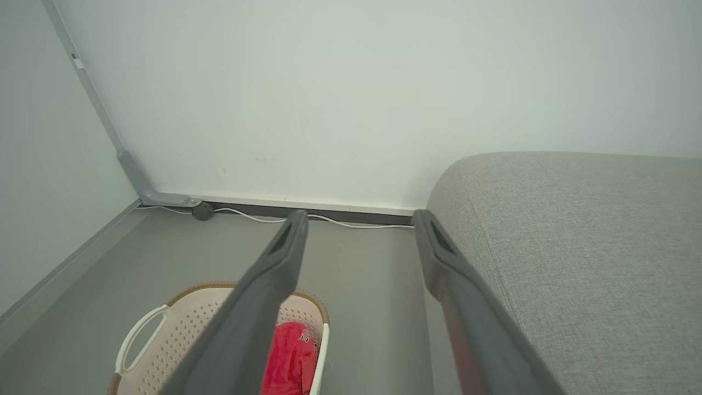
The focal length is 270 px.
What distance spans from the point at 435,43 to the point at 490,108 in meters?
0.174

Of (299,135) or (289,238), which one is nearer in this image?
(289,238)

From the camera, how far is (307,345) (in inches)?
15.33

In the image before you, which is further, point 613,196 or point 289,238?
point 613,196

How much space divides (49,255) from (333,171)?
651mm

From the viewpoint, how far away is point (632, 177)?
321 millimetres

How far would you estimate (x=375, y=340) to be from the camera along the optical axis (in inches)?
19.49

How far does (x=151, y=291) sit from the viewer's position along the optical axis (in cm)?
59.4

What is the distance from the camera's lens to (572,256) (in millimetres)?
242

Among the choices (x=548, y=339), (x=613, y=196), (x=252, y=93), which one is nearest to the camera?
(x=548, y=339)

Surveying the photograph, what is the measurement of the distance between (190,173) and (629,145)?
3.500 feet

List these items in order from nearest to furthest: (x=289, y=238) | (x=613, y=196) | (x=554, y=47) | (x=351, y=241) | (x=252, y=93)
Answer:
1. (x=289, y=238)
2. (x=613, y=196)
3. (x=554, y=47)
4. (x=252, y=93)
5. (x=351, y=241)

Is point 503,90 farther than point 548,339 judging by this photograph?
Yes

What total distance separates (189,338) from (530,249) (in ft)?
1.706

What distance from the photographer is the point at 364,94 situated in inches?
22.60

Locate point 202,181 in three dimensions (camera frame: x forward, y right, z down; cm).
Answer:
(76.7, -42.2, -4.0)

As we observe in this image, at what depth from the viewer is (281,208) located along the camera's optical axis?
0.776 meters

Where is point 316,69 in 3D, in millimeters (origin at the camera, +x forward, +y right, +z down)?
(559, -70, -261)

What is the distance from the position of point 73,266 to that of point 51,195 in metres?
0.175

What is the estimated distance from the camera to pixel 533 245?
26.4 centimetres

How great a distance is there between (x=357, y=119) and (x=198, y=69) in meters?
0.368

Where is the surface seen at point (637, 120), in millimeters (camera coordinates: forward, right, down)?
(524, 584, -154)

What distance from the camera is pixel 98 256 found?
2.211 feet
